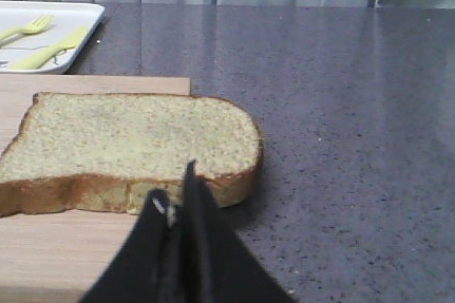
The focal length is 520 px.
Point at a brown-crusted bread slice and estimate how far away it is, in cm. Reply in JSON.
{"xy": [84, 150], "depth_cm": 28.3}
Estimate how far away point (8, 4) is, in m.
0.697
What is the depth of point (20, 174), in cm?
25.8
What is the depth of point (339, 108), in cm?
42.1
